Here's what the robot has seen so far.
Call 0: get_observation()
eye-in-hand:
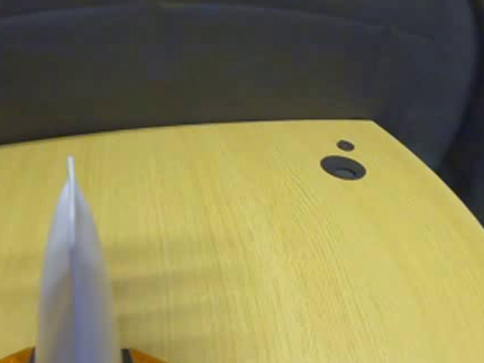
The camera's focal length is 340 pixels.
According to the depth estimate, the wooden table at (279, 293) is 10 in from the camera.
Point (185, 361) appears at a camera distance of 8 in.
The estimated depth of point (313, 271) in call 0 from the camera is 11 in.
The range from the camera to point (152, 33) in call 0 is 14 in.
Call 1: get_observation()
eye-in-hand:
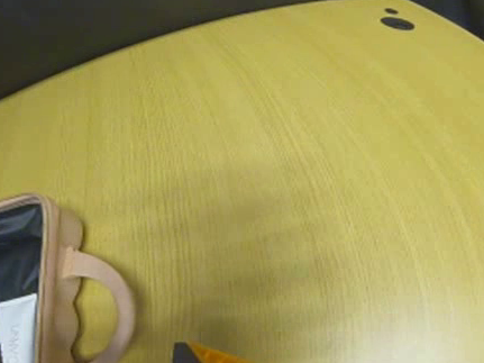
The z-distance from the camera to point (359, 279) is 11 in.
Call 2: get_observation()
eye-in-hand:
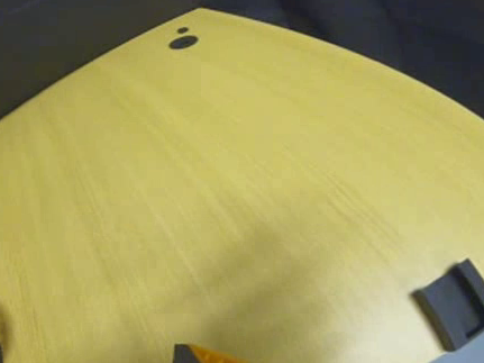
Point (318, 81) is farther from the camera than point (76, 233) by 4 in.
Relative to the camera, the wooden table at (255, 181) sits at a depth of 15 in.
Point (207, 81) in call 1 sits 18 in from the camera.
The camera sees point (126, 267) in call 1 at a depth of 12 in.
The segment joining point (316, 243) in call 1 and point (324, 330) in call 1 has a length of 3 in.
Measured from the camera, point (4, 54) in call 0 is 12 in away.
